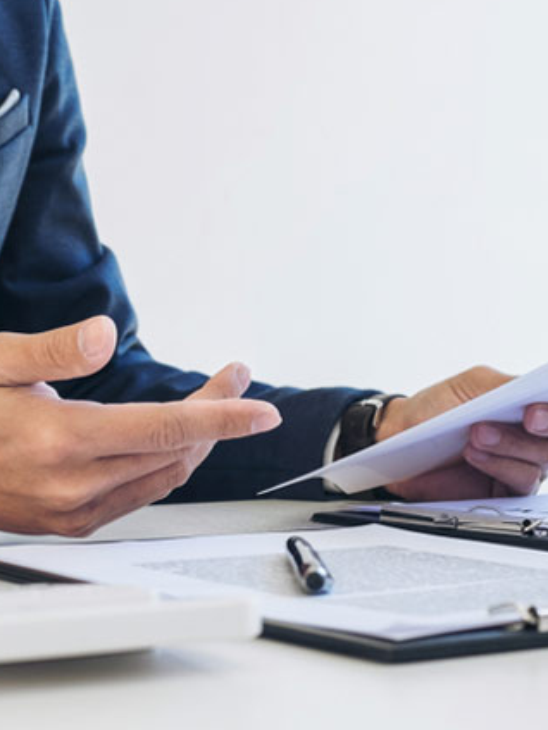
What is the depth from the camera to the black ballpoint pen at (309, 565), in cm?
59.9
